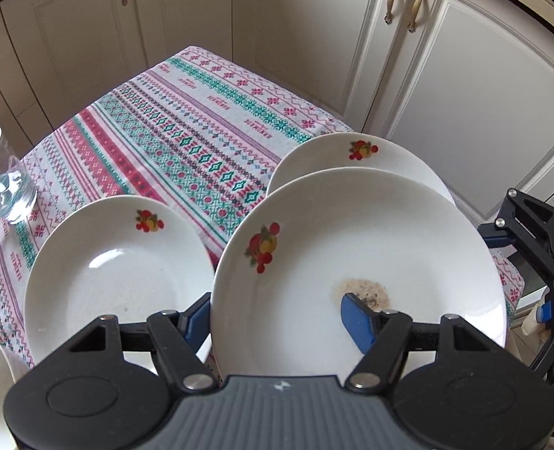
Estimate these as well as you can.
Compared with the spot at (290,36), is the spot at (381,48) closer to the camera?
yes

the depth at the spot at (76,35)?
Somewhere near 50.4 centimeters.

I want to know how far the spot at (386,164) is from the camera.
27.2 centimeters or so.

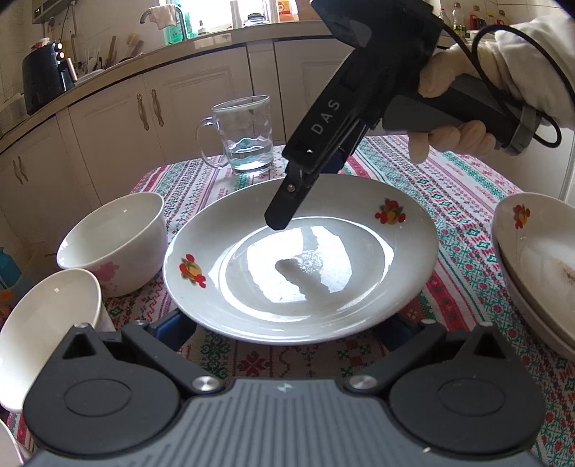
Compared with the spot at (184,175), is the spot at (212,259) closer to the camera?
yes

the depth at the spot at (412,262)?
Somewhere near 14.4 centimeters.

I want to know how far the spot at (243,21) is from the camera.
92.5 centimeters or so.

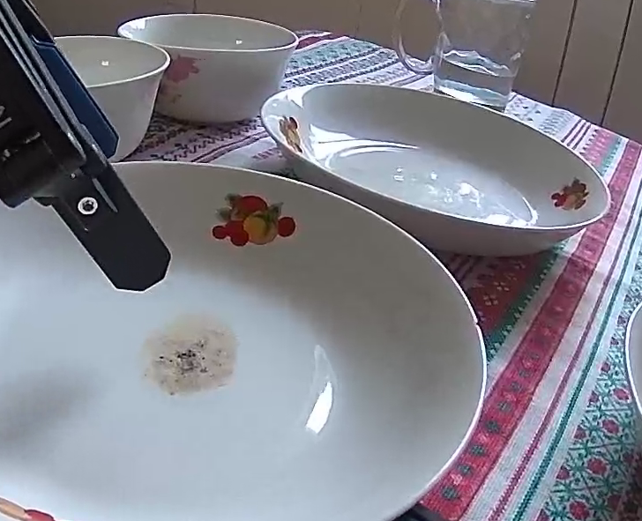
Compared with the spot at (1,99), is the spot at (335,155) closer to the camera?
no

the depth at the spot at (266,11)?
Somewhere near 121.7 centimeters.

I want to know how far the spot at (289,115) is from the camera.
34.6 centimeters or so.

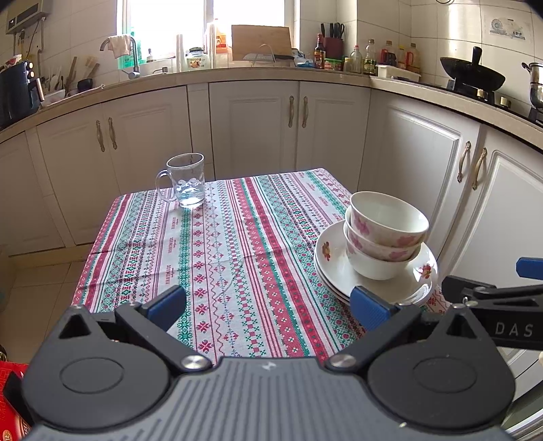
Compared with the spot at (264,307), is the spot at (367,78) closer to the camera?
no

the depth at the spot at (256,12)?
Somewhere near 113.1 centimeters.

I want to know how far the spot at (307,109) is from the camera.
102.0 centimeters or so.

